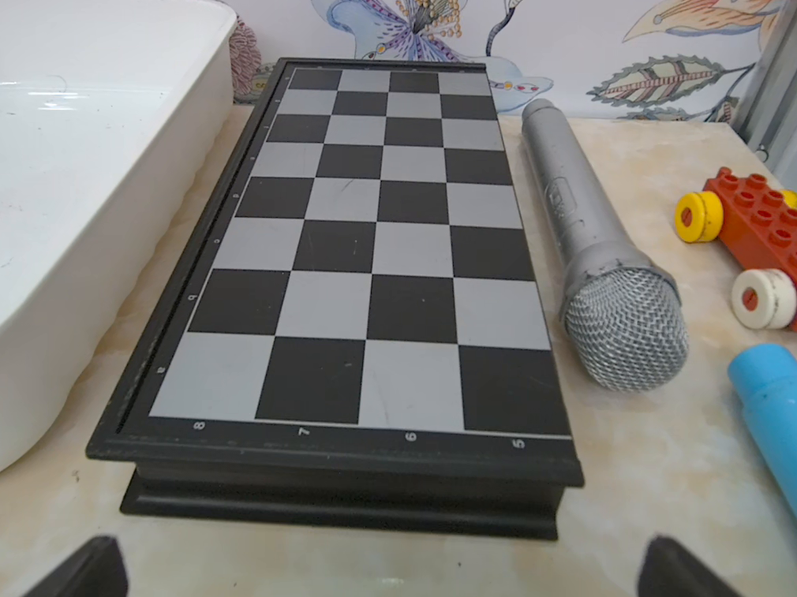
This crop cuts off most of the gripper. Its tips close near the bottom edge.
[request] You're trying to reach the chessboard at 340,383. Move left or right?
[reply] Left.
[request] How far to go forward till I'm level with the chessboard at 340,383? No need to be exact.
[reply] ~4in.
